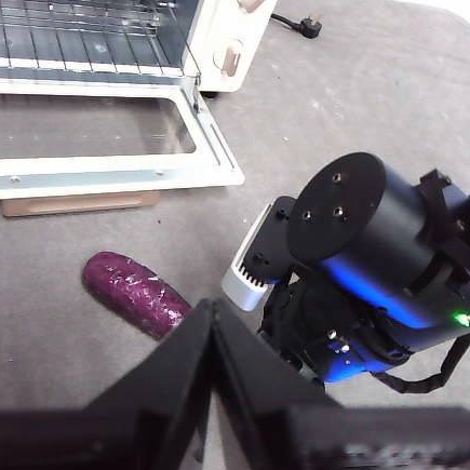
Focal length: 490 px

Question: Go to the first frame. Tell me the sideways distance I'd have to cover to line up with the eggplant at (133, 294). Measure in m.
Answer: Left: 0.062 m.

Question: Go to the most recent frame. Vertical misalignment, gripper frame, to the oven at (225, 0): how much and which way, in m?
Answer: Up: 0.100 m.

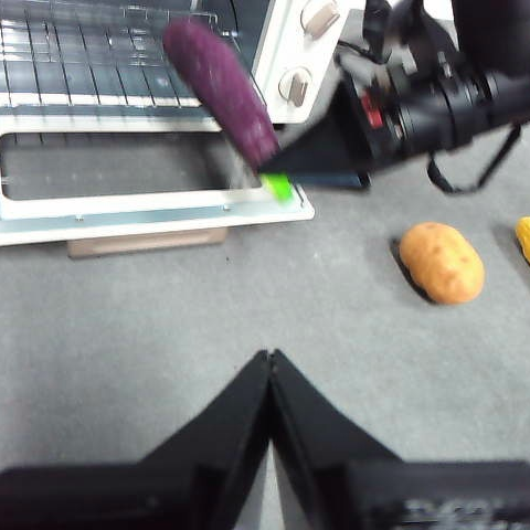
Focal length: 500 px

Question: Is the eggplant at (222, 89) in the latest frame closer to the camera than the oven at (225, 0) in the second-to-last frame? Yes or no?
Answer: Yes.

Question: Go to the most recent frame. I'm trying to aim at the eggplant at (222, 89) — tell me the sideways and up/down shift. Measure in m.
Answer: Left: 0.035 m and up: 0.063 m.

